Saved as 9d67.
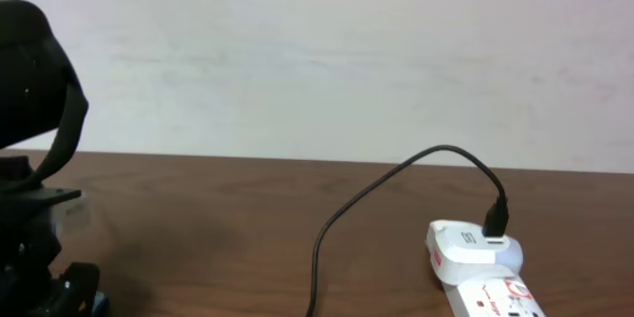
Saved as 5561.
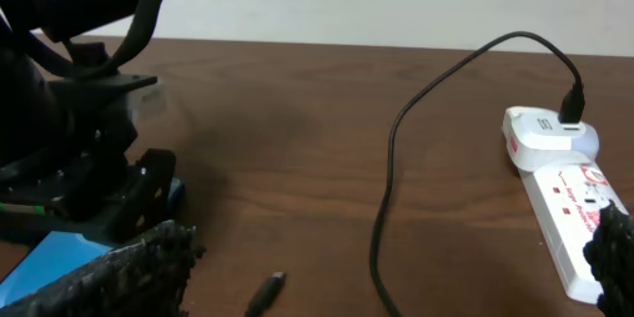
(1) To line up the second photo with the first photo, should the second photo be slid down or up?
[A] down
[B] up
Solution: A
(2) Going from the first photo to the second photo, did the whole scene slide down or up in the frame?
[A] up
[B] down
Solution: A
